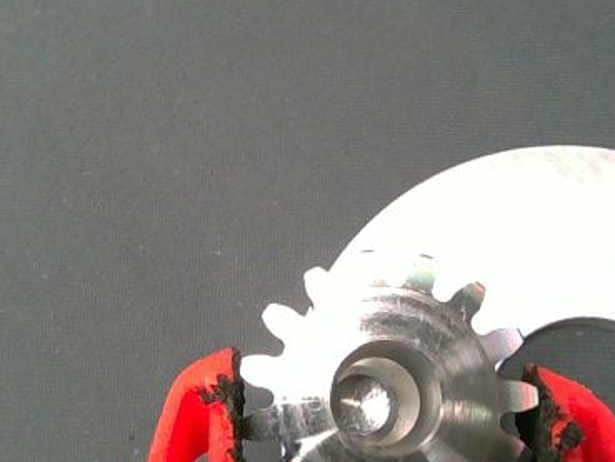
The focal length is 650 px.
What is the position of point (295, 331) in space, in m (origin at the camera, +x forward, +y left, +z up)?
(0.094, 0.002, -0.014)

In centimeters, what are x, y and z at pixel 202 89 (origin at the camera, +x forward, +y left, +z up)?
(17.0, 2.7, 3.7)

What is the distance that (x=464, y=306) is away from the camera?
9.4 cm

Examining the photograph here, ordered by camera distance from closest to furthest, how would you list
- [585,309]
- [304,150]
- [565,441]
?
[565,441], [585,309], [304,150]

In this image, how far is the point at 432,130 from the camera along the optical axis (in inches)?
6.52

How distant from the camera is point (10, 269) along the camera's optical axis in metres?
0.154

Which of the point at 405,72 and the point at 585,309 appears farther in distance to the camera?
the point at 405,72

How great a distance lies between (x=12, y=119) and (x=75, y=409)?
0.076 meters

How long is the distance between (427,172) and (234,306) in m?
0.058

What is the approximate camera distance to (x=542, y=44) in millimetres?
173

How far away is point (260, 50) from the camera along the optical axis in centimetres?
17.3

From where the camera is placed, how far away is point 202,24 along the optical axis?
176mm

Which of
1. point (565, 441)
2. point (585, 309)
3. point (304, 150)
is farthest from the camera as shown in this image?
point (304, 150)

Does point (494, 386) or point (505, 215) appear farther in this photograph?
point (505, 215)

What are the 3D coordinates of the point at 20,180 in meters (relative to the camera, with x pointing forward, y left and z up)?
(0.161, 0.071, 0.012)

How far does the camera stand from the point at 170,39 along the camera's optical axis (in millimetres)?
174

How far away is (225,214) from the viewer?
0.158m

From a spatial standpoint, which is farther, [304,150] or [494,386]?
[304,150]

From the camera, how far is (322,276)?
98 millimetres

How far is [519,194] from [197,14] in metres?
0.098

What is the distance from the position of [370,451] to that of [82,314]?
0.089 metres
